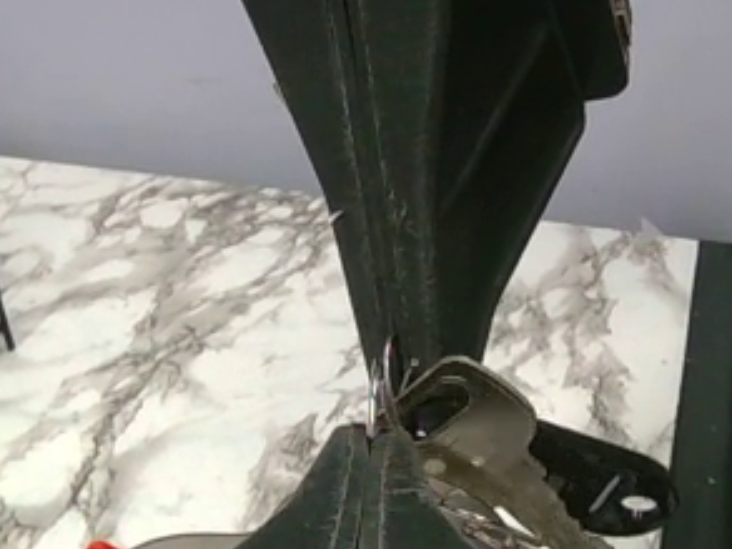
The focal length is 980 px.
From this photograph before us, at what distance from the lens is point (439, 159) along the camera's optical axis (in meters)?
0.159

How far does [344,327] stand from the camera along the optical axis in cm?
67.0

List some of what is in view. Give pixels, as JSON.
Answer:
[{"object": "small dark fob", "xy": [622, 495]}, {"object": "silver keys", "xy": [522, 467]}]

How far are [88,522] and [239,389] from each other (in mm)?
131

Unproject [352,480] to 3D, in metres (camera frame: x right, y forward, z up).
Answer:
(-0.002, 0.120, -0.025)

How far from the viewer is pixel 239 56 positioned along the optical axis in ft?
2.891

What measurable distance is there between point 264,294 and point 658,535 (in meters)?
0.338

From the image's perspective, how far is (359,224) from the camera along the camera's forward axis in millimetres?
160

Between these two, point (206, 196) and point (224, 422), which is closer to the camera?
point (224, 422)

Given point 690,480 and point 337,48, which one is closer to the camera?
point 337,48

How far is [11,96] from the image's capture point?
991 millimetres

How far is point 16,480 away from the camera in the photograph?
541mm

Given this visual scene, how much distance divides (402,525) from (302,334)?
56.1 centimetres

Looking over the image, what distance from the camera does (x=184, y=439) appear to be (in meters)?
0.567

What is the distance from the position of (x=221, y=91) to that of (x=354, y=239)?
0.769 metres

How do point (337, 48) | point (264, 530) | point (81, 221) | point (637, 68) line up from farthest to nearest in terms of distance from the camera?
point (81, 221), point (637, 68), point (337, 48), point (264, 530)

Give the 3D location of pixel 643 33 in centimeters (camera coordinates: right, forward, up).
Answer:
(21.4, 75.7, 18.5)

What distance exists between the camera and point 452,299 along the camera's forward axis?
0.162 m
